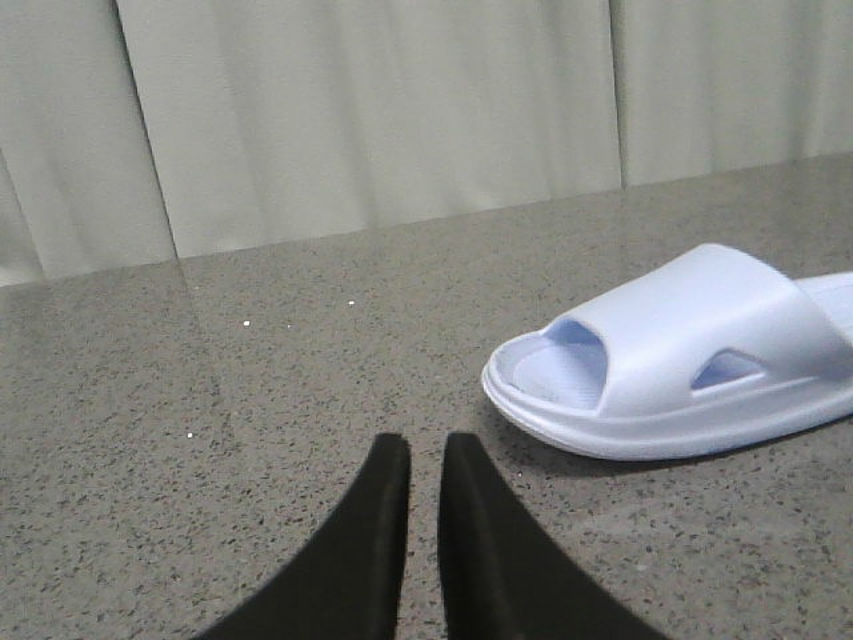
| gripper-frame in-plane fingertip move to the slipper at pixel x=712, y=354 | 107 millimeters right / 35 millimeters down. |
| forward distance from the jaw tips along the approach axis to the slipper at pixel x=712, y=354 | 122 millimeters. |
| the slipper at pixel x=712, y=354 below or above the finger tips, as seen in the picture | Above. |
